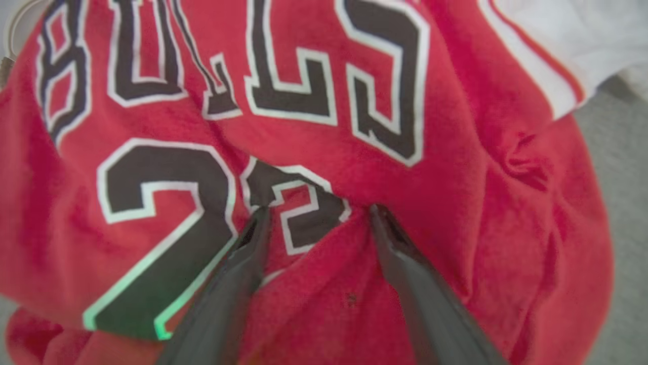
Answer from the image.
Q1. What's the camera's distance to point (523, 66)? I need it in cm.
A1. 7.8 centimeters.

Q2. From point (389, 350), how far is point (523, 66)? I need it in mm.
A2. 103 millimeters.

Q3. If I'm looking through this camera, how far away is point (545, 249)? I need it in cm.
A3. 8.2 centimeters.

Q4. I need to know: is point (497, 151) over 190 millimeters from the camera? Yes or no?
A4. No.

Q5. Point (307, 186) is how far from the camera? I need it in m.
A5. 0.093 meters.

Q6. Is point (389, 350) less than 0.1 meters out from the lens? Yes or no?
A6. Yes.

